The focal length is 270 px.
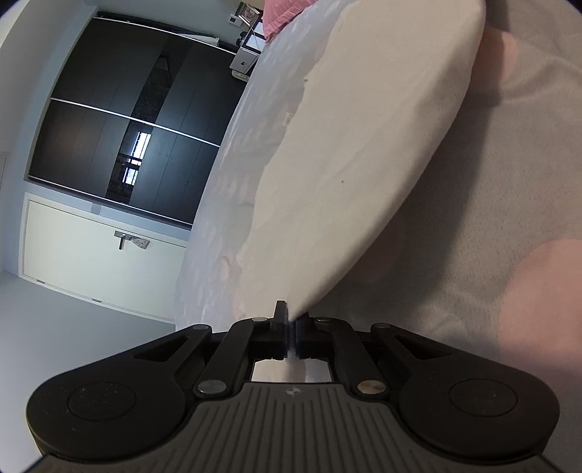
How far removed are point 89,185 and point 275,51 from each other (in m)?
2.062

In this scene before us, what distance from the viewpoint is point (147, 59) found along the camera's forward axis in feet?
5.896

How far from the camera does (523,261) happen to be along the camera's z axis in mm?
92

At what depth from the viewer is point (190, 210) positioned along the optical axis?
239.3 centimetres

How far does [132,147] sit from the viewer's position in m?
2.018

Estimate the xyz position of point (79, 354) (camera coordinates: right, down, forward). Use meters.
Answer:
(-1.594, 0.825, 1.434)

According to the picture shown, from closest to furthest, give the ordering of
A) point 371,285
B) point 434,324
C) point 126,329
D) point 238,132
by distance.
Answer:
point 434,324 < point 371,285 < point 238,132 < point 126,329

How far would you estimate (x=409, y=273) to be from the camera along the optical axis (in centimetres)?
15.6

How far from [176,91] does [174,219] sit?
1.201m

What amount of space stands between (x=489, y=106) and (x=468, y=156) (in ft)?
0.129

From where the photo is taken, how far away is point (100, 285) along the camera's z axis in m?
2.148

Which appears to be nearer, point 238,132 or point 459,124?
point 459,124

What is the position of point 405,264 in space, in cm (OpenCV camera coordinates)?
(7.1, 1.3, 16.1)

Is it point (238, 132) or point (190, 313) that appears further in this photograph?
point (238, 132)

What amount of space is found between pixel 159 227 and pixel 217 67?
159.4cm

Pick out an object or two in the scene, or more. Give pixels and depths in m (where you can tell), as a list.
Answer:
- dark sliding wardrobe [120,120]: 1.880 m
- cream-white garment [357,153]
- white door [91,255]: 2.052 m

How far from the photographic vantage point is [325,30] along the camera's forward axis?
45.7 cm

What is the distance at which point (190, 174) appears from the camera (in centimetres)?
229.8
